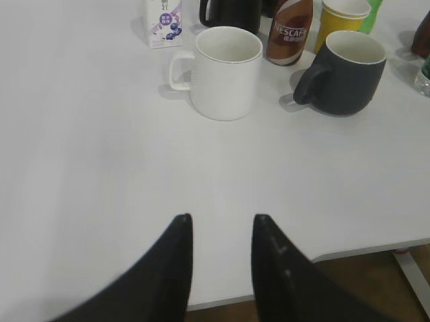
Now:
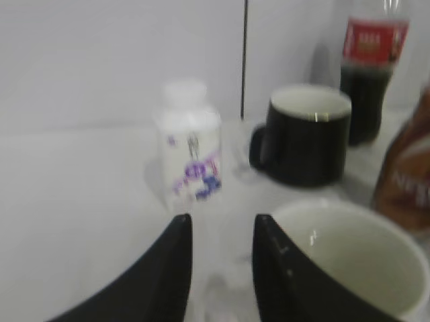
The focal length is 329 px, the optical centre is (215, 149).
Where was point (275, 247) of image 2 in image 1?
on the gripper
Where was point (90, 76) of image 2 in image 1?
out of view
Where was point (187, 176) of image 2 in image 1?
[161, 23]
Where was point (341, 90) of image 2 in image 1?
out of view
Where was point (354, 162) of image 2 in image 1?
[268, 26]
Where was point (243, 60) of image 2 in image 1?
out of view
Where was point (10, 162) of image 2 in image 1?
[34, 14]
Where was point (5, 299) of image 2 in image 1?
[65, 80]
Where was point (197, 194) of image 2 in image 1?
[167, 36]
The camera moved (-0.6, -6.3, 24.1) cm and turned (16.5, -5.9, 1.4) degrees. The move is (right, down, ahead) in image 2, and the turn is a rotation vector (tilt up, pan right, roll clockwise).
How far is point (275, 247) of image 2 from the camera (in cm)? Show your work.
Same point in image 1: it moves with the camera, so can't triangulate
Depth: about 9.2 cm
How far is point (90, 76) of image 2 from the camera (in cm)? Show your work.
Same point in image 1: out of view, so can't triangulate
Depth: about 42.3 cm
